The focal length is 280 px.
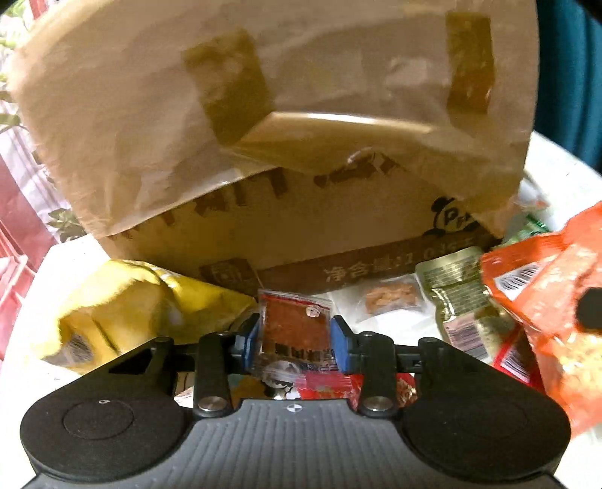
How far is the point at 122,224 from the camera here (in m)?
0.127

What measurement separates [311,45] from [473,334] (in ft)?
0.520

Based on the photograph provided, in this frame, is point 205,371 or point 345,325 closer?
point 205,371

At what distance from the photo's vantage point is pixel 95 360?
0.101m

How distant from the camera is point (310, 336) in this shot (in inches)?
5.45

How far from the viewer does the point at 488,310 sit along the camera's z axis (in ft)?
0.446

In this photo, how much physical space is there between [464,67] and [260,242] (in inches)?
5.09

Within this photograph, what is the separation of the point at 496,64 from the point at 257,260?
15.8 cm

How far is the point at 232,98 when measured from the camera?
88 mm

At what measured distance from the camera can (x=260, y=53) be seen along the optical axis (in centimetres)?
7.6

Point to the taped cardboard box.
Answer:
(263, 132)

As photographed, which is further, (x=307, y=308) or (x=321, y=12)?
(x=307, y=308)

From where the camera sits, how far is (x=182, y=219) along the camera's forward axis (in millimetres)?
128

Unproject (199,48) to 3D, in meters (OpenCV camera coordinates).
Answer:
(-0.034, -0.069, 0.072)

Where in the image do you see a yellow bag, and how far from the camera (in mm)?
[124, 309], 120 mm

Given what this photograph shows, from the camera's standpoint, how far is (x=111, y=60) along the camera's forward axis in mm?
67

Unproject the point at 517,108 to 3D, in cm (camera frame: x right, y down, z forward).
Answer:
(11.1, -7.4, 9.6)

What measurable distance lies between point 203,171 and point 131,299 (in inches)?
3.00

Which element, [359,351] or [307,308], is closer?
[359,351]

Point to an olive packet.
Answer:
(459, 297)

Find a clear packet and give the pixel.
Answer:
(391, 301)

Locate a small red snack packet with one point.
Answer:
[295,327]
